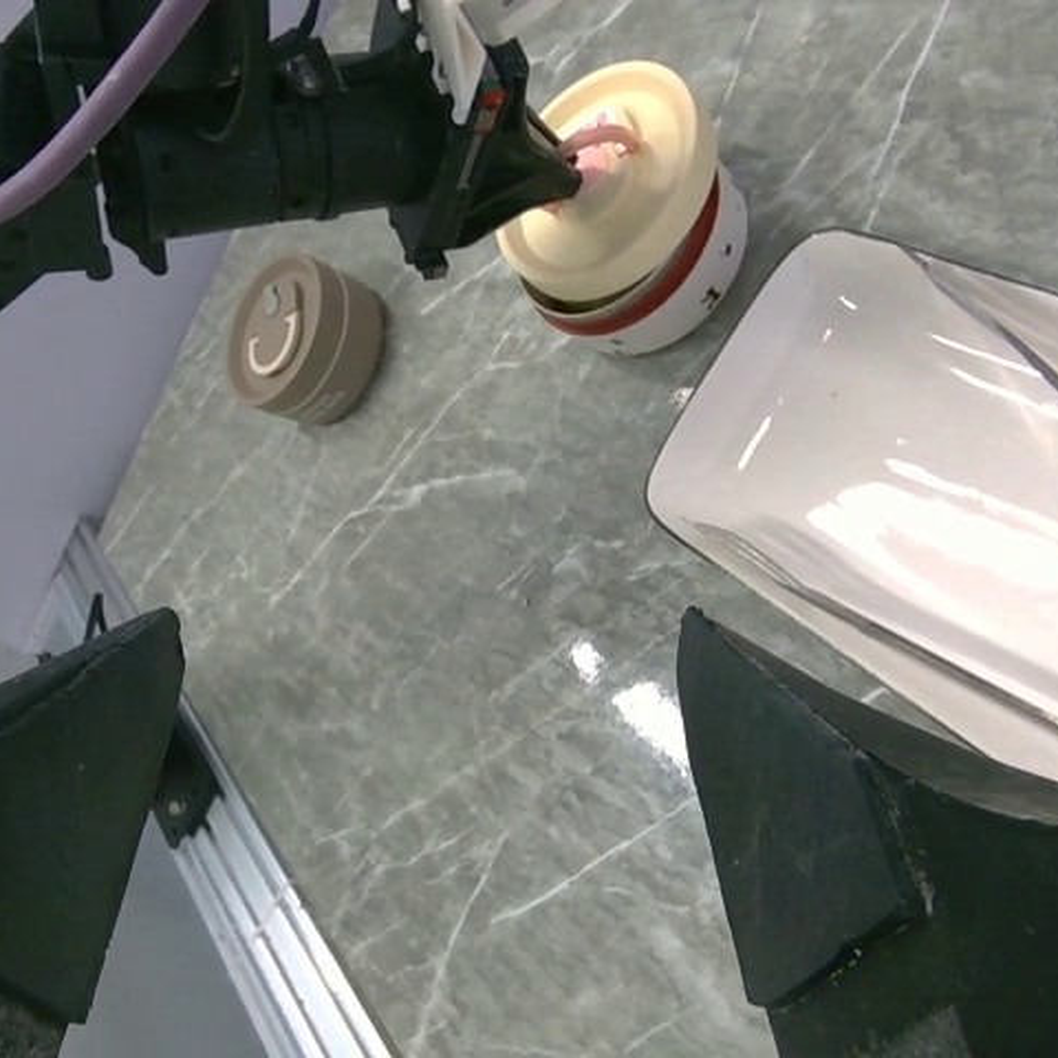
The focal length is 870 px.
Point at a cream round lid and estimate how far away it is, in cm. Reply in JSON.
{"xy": [587, 247], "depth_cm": 41.4}
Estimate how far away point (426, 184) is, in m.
0.335
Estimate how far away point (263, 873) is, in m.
0.602
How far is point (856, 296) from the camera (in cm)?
37.6
